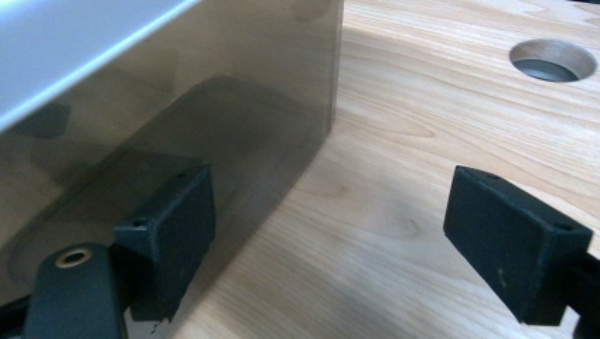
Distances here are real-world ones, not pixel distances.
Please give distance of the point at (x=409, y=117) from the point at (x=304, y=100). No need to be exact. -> That's roughly 0.08 meters.
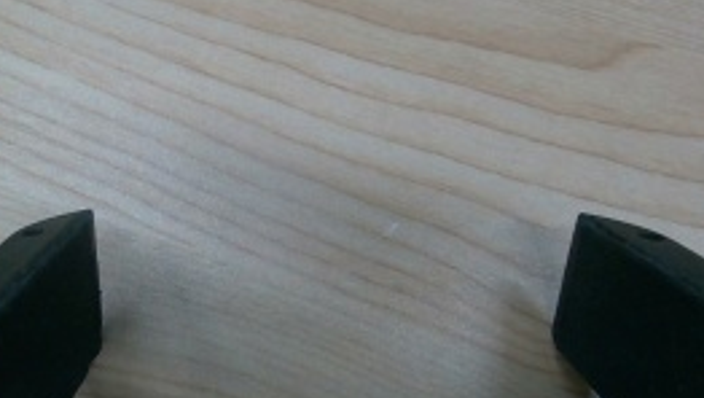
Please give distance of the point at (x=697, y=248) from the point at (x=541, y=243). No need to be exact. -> That's roughly 0.03 meters.
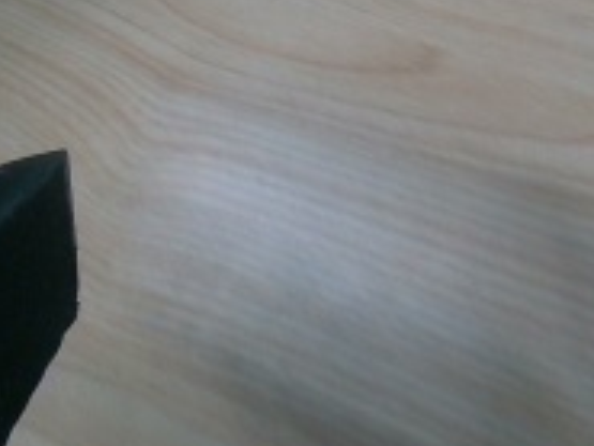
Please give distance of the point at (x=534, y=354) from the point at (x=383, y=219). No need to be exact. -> That's roughly 0.04 meters.
